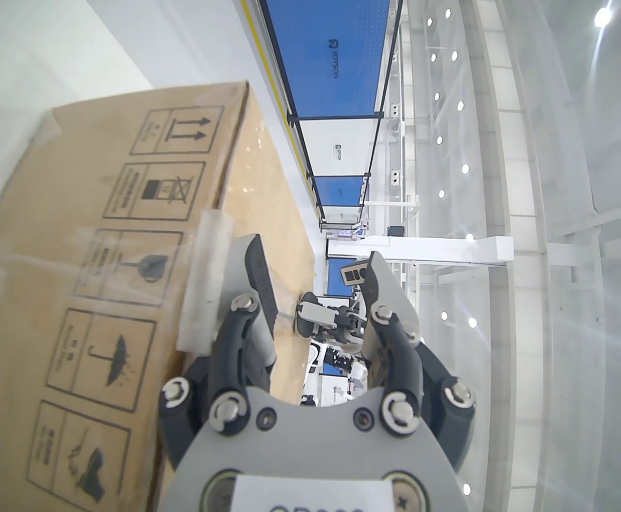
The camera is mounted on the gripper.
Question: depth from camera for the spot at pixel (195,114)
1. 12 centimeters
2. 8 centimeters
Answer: 1

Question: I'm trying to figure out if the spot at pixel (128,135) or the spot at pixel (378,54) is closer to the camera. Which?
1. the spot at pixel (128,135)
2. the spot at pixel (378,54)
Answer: 1

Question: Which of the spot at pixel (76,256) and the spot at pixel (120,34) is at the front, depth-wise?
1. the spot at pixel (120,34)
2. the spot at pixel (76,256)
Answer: 2

